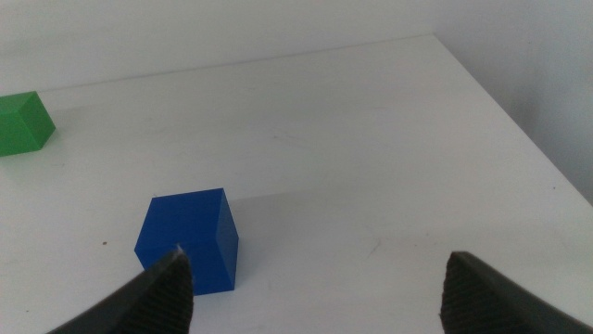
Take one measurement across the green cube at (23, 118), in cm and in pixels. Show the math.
Actual span ≈ 7.1 cm
Opposite edges: (20, 93), (29, 151)
Span in pixels = √((29 − 20)² + (151 − 93)²) = 59 px
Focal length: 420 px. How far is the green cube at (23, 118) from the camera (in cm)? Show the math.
Depth = focal length × actual span / span in pixels = 420 × 7.1 / 59 = 50.5 cm
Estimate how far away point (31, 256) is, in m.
0.336
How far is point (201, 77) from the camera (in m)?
0.598
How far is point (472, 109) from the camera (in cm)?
42.0
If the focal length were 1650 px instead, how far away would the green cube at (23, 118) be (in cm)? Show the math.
Depth = focal length × actual span / span in pixels = 1650 × 7.1 / 59 = 198.6 cm
